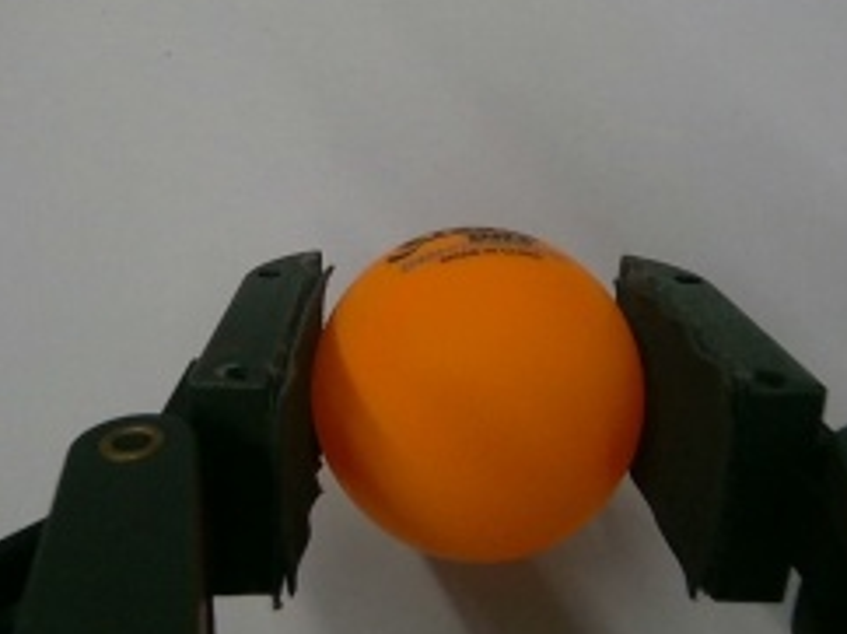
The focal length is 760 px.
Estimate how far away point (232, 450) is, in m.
0.069
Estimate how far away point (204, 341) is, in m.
0.139
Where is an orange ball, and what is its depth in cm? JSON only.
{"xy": [474, 369], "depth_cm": 7.2}
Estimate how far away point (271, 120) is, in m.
0.160
